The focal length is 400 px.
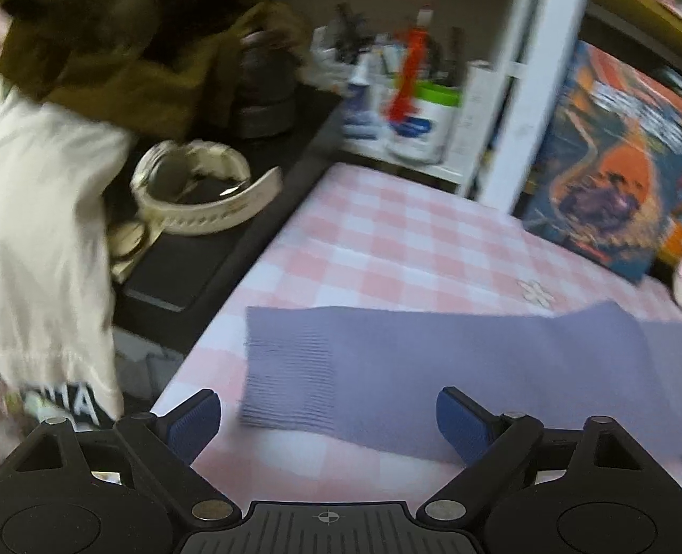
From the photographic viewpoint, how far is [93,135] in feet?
0.708

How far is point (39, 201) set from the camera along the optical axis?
0.186 meters

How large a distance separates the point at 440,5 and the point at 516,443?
675 mm

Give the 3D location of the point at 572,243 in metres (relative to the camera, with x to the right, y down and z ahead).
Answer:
(0.255, -0.040, 0.386)

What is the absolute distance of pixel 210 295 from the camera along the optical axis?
217 millimetres

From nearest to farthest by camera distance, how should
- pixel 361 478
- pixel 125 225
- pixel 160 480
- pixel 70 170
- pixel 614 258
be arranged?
pixel 160 480, pixel 361 478, pixel 70 170, pixel 125 225, pixel 614 258

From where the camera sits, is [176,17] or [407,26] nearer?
[176,17]

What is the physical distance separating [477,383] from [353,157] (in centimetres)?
34.0

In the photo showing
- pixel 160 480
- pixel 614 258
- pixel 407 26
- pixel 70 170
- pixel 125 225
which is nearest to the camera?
pixel 160 480

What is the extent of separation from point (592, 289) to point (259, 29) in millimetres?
384

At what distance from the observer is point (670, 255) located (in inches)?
15.77

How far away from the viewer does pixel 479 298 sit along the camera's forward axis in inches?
10.95

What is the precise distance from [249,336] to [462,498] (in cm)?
15.7

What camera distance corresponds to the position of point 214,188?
0.839 ft

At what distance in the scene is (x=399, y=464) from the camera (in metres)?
0.161

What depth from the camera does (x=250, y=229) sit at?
24.5cm

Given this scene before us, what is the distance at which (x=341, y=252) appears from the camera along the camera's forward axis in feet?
0.938

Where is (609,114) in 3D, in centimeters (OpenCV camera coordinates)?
(28.7, -17.8, 32.9)

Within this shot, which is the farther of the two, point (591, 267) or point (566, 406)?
point (591, 267)

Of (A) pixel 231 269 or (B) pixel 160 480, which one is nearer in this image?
(B) pixel 160 480

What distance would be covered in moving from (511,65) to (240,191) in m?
0.365

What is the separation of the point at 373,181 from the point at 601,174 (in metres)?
0.253

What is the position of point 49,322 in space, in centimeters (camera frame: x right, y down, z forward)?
(-18.2, 2.6, 19.9)
